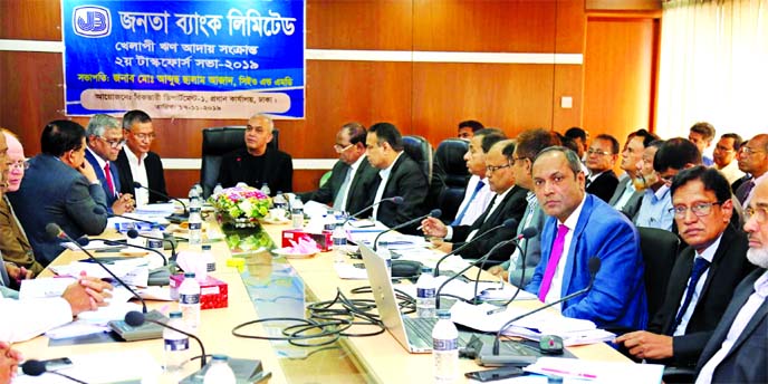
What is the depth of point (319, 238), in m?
3.781
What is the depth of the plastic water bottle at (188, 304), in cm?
232.4
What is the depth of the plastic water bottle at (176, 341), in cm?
196.4
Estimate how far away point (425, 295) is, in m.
2.475
